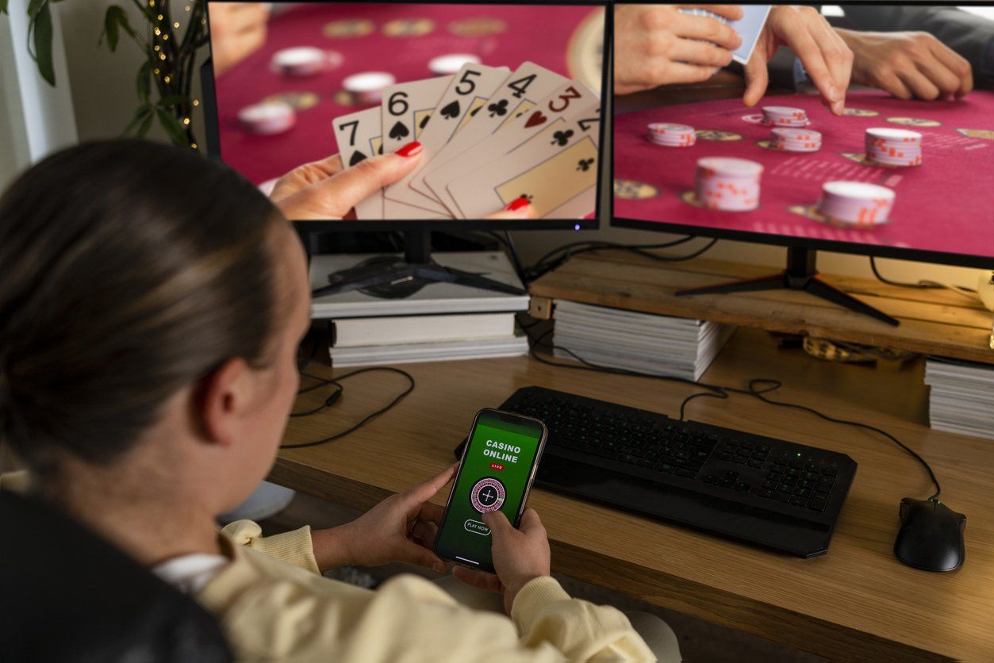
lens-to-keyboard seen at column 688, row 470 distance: 1.44 m.
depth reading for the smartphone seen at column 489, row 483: 1.39 m.
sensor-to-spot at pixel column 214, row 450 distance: 1.08 m.
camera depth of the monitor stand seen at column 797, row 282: 1.73 m.
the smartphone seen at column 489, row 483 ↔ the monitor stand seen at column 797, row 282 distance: 0.56 m.
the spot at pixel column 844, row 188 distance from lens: 1.63 m.
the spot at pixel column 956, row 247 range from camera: 1.59 m.
